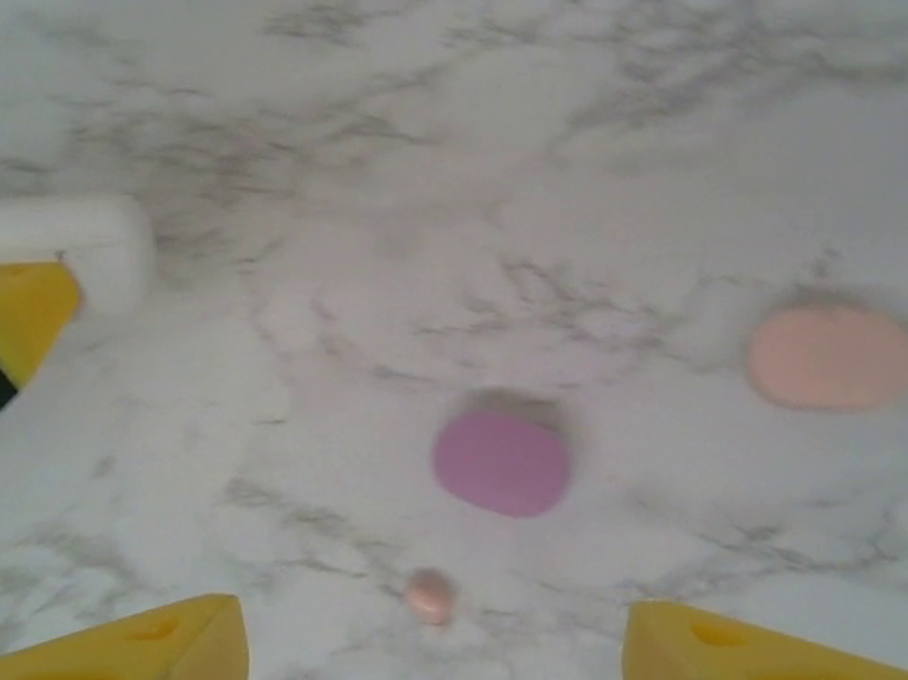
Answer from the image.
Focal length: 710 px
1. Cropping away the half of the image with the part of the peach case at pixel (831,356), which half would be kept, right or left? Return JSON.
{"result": "left"}
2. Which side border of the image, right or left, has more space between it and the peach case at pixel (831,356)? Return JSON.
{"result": "left"}
